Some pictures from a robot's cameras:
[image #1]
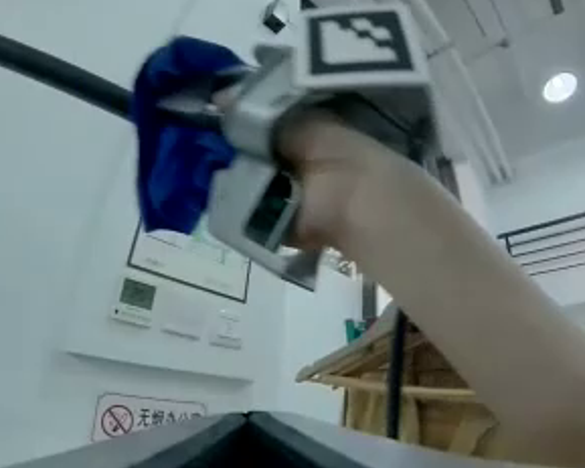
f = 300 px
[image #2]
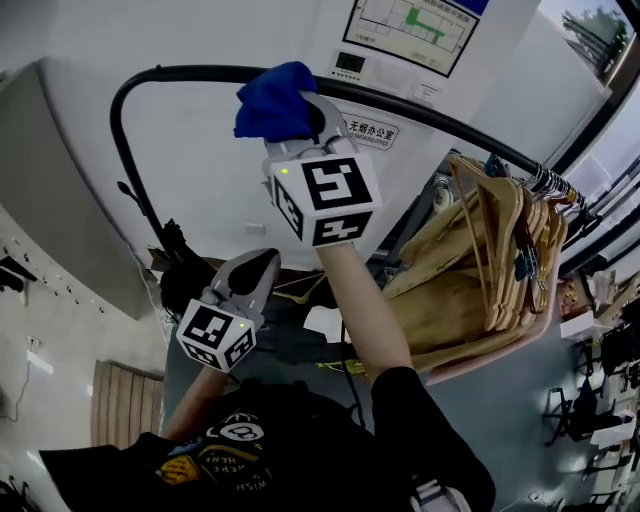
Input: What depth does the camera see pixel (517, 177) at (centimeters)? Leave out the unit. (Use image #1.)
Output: 474.2
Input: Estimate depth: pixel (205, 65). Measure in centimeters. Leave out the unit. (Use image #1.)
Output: 18.8
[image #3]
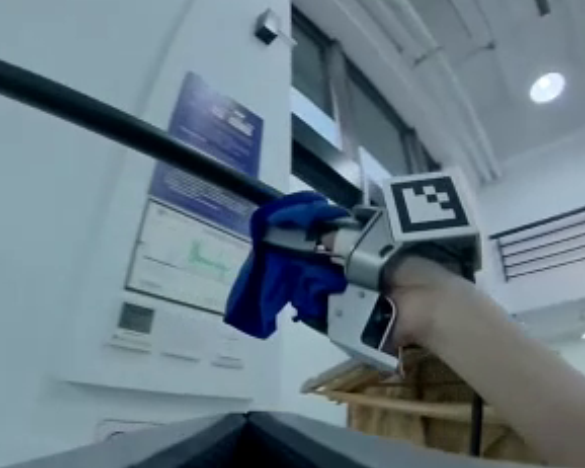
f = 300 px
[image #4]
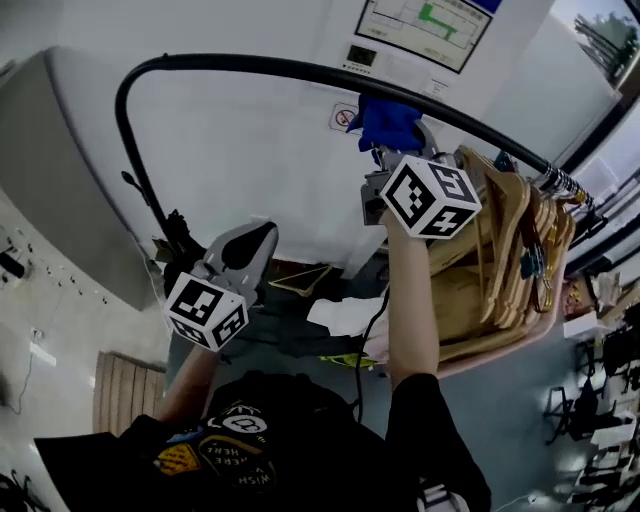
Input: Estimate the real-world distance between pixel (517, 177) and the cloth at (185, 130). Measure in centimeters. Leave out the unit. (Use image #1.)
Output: 606.1
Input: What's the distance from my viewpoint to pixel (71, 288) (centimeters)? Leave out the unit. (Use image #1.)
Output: 46.0
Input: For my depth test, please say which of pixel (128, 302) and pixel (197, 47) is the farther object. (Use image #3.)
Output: pixel (197, 47)
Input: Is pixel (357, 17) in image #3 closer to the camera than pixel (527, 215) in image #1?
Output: yep
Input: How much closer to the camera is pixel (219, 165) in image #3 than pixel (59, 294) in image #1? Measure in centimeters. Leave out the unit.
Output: 17.0
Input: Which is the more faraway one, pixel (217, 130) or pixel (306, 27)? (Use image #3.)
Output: pixel (306, 27)
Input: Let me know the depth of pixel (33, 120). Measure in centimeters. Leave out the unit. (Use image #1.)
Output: 47.9
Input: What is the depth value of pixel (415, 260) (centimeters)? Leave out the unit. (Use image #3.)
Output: 22.8
